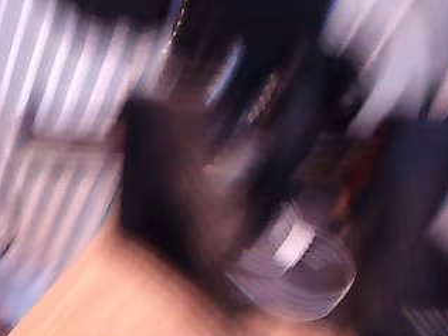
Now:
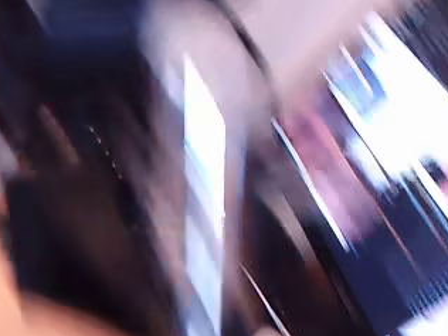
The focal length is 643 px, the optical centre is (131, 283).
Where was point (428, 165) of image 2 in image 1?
out of view
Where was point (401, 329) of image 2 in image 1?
out of view
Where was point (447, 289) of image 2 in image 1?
out of view
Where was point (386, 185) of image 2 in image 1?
out of view
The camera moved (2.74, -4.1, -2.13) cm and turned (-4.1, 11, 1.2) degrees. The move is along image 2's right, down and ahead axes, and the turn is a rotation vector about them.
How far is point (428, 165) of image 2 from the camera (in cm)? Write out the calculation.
In image 1: out of view, so can't triangulate
Depth by eye ≈ 73.9 cm
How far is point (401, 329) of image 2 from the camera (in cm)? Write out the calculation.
In image 1: out of view, so can't triangulate
Depth by eye ≈ 70.7 cm
